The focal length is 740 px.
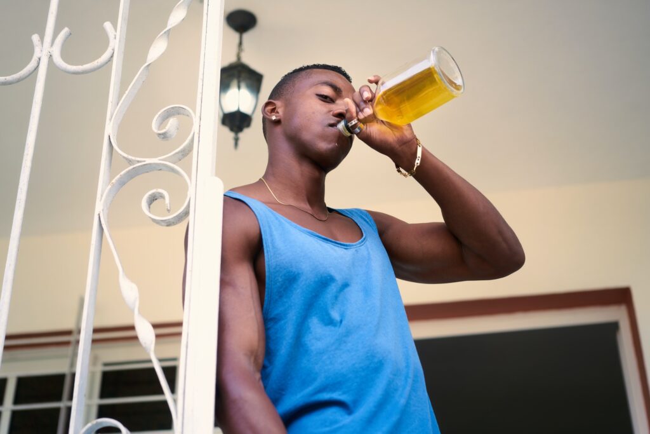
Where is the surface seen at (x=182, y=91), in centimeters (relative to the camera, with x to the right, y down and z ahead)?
(-56, -49, 288)

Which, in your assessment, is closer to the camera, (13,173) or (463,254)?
(463,254)

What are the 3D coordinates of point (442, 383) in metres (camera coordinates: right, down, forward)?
(0.78, 1.10, 4.89)

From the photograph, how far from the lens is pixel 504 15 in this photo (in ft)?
8.32

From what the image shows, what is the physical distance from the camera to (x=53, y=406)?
126 inches

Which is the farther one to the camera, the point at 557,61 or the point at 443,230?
the point at 557,61

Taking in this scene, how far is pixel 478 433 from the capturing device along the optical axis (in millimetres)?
5629

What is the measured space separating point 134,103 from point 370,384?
7.17 feet

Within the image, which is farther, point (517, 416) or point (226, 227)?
point (517, 416)

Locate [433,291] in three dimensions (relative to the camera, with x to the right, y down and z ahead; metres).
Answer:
(0.48, 0.33, 3.24)

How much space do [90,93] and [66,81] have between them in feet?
0.34

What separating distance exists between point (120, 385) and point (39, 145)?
1.13 meters

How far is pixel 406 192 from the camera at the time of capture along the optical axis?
3475 millimetres

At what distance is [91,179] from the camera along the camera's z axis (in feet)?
11.0

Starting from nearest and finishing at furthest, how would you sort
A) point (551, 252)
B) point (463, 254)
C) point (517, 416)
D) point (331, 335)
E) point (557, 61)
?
point (331, 335) → point (463, 254) → point (557, 61) → point (551, 252) → point (517, 416)

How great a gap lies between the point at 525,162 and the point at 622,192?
0.49 metres

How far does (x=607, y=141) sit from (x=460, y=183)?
214 centimetres

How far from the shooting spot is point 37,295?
11.7ft

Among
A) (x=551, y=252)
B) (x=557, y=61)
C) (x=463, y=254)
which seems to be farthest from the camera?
(x=551, y=252)

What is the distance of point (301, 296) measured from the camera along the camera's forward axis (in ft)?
3.39

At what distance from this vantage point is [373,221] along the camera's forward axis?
1.33 m

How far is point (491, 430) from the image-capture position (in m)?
5.62

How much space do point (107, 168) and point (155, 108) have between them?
198 cm
